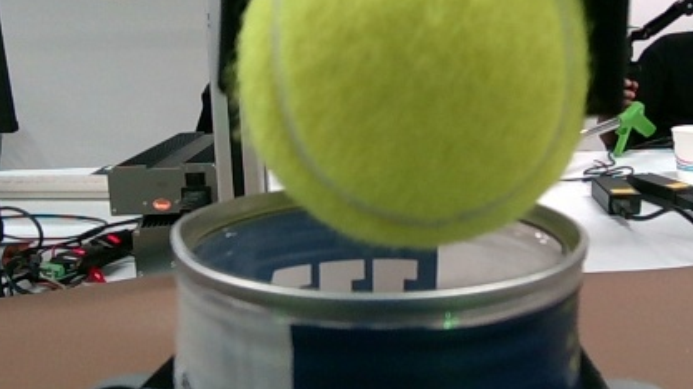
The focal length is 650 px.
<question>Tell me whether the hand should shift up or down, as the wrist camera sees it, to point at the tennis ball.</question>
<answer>Up, in the camera frame.</answer>
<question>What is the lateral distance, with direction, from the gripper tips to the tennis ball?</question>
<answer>Looks like 0.8 centimeters to the right.</answer>
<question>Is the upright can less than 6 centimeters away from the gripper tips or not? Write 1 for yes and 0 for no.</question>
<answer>0</answer>
